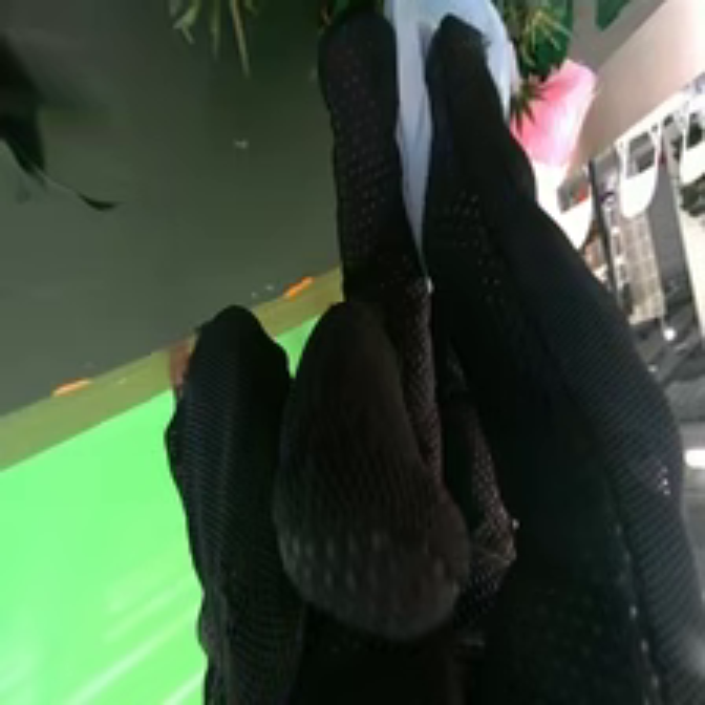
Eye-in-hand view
In camera coordinates, the point at (580, 338) has a depth of 6.1 cm.
In this image, the depth of the point at (555, 514) is roughly 6.0 cm.
The direct distance between the point at (555, 514) and the point at (640, 590) works out to 1.2 cm.
